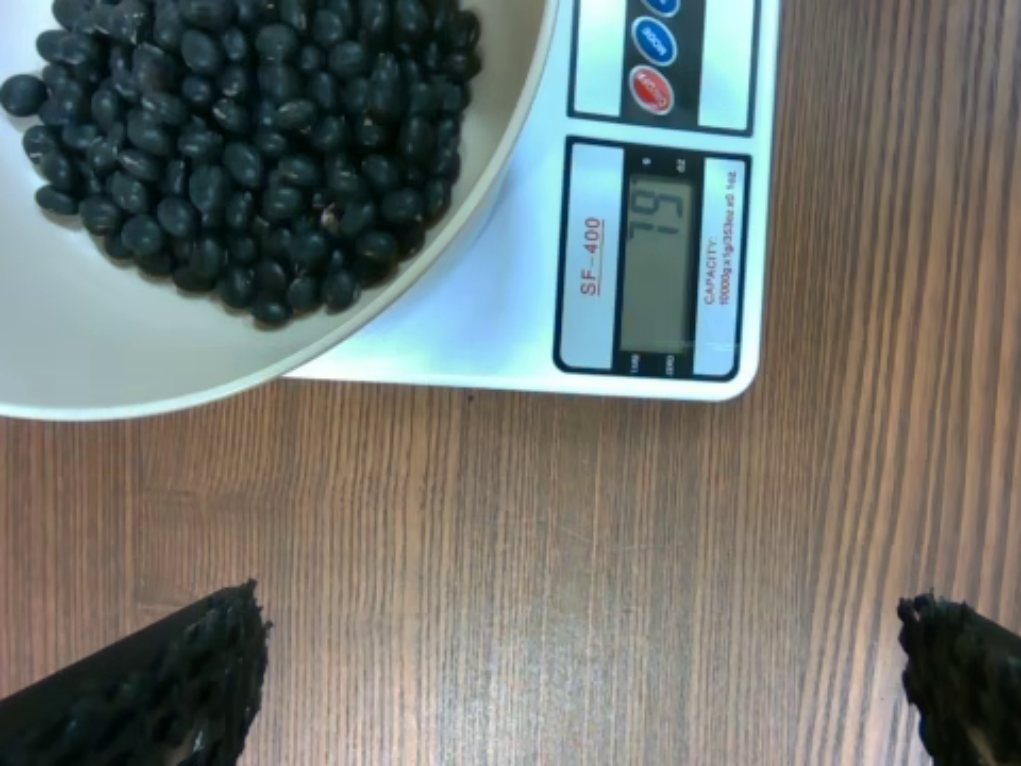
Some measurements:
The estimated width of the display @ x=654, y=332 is 19 millimetres.
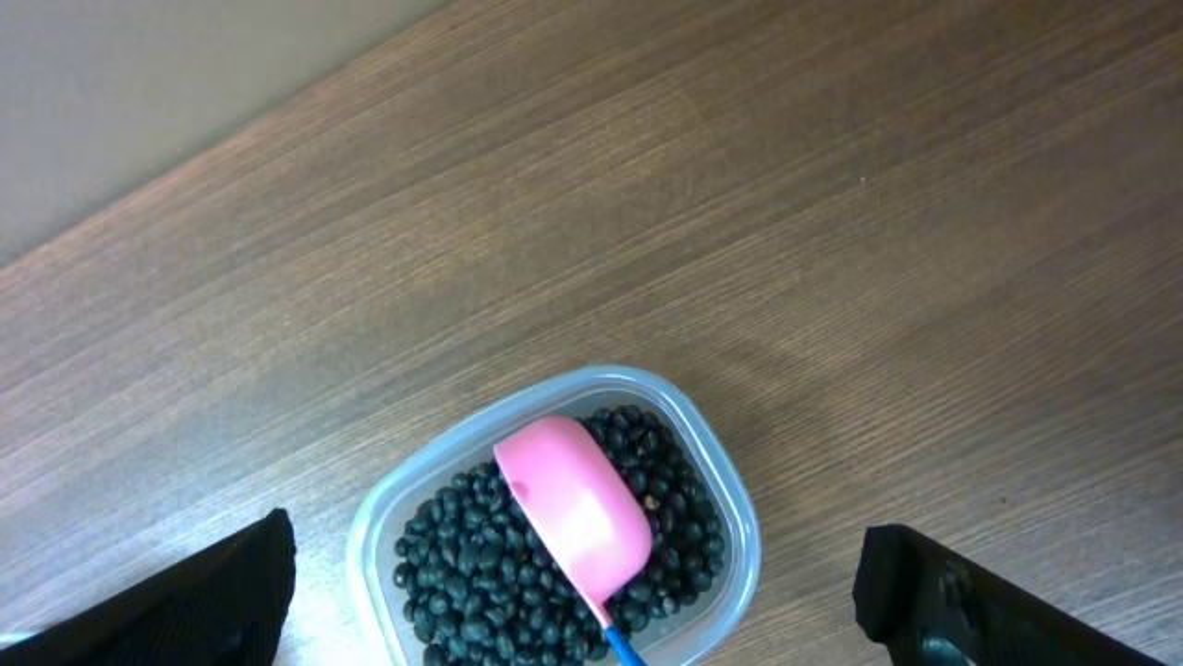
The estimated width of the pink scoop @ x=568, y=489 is 35 millimetres.
